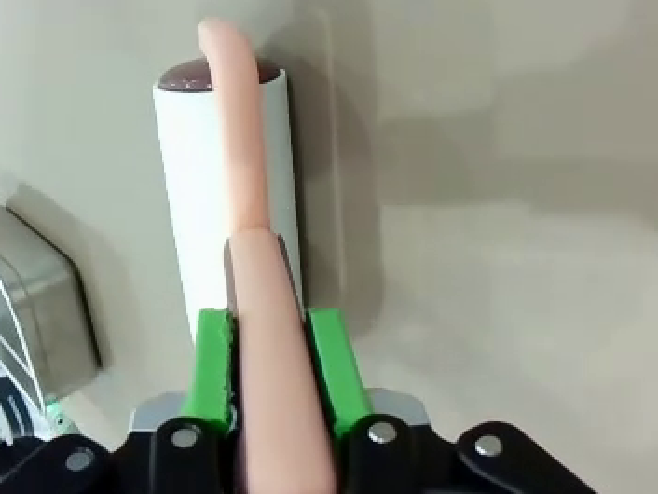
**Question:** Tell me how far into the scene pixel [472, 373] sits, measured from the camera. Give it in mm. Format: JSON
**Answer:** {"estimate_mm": 223}

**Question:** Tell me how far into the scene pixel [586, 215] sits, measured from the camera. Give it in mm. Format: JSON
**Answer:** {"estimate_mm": 173}

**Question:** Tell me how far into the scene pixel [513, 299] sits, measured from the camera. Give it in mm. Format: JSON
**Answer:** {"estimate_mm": 200}

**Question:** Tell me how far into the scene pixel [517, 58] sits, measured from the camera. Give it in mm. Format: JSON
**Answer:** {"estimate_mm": 170}

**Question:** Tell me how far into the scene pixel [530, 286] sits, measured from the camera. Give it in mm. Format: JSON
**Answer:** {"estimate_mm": 194}

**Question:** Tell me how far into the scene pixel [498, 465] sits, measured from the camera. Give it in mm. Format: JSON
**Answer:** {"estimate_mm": 102}

